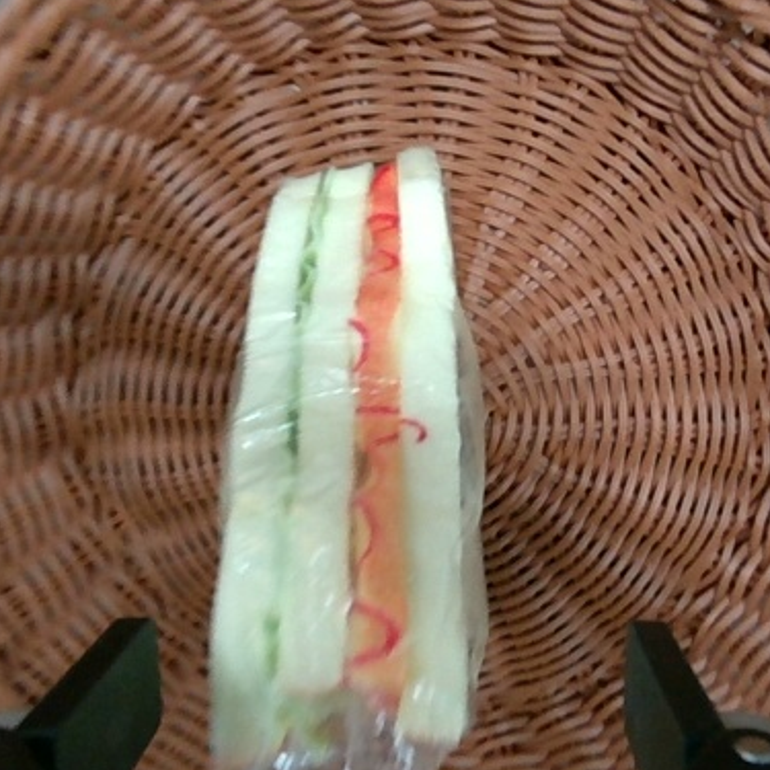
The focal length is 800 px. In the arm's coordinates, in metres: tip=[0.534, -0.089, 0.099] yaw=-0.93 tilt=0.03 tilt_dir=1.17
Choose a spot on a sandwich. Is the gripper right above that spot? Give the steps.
Sandwich: pixel (343, 489)
Spot straight below the gripper: (398, 633)
Error right in the image: about -0.009 m
Error up in the image: about 0.031 m
Image right, in the arm's axes = (cos(yaw), sin(yaw)) = (cos(-0.93), sin(-0.93)) = (0.598, -0.802)
Image up, in the arm's axes = (-sin(yaw), cos(yaw)) = (0.802, 0.598)
Move = error right * image right + error up * image up = -0.009 * (0.598, -0.802) + 0.031 * (0.802, 0.598) = (0.019, 0.026) m
Goal = tip + move = (0.534, -0.089) + (0.019, 0.026) = (0.553, -0.063) m
Length of the move = sqrt(0.019^2 + 0.026^2) = 0.032 m
Lined up (within 0.02 m)? 0.032 >= 0.02, so no
